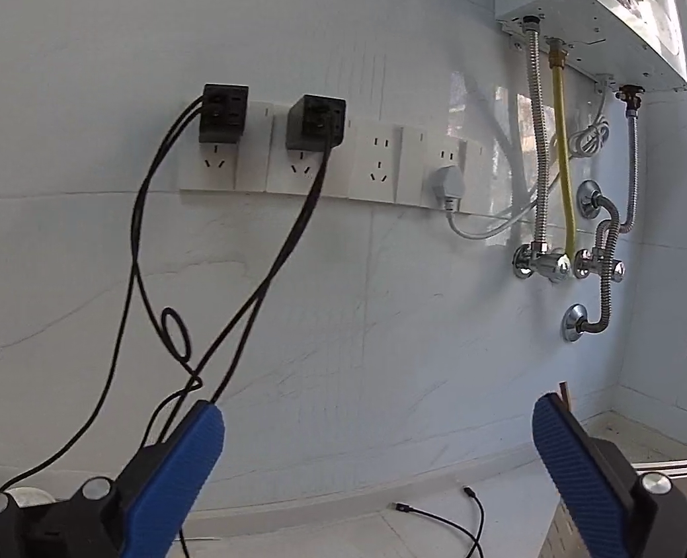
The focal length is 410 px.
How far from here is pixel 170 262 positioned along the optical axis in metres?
0.369

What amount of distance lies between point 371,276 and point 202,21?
33.3 cm

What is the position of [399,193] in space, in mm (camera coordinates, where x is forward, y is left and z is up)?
(434, -60, 94)

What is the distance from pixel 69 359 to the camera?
342 millimetres

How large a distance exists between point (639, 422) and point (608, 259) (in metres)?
0.417

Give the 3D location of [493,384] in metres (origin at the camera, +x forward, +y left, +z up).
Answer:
(0.547, -0.216, -0.153)

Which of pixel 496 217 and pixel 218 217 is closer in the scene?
pixel 218 217

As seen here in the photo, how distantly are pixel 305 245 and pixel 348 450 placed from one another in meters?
0.256

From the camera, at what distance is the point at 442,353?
19.75 inches

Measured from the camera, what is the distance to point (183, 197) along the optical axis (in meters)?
0.364

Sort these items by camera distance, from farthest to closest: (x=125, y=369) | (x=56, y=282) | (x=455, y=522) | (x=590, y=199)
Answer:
(x=590, y=199) > (x=455, y=522) > (x=125, y=369) > (x=56, y=282)

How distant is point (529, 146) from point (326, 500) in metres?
0.547

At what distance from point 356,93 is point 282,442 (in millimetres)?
397

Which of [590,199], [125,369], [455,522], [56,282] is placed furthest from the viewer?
[590,199]

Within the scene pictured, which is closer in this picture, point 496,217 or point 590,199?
point 496,217

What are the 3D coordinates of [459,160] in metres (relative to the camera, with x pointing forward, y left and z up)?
(0.455, -0.136, 0.142)

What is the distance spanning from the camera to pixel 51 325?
331 millimetres

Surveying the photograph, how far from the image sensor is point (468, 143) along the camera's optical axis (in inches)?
17.83

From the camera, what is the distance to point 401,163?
0.428 meters

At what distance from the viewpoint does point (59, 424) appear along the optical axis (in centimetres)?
34.2

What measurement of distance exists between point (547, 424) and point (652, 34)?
22.95 inches

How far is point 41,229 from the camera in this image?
1.035 ft

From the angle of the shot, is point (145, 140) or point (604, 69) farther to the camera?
point (604, 69)
